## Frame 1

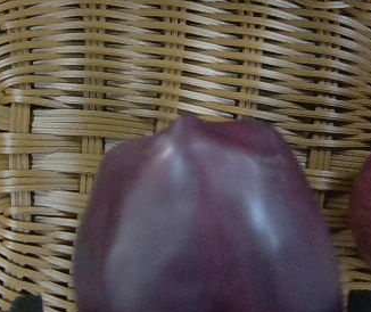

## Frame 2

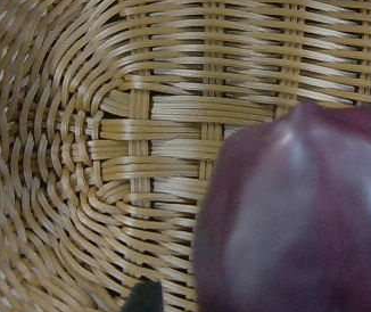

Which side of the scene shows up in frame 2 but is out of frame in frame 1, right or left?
left
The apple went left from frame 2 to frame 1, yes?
yes
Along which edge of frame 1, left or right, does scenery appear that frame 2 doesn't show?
right
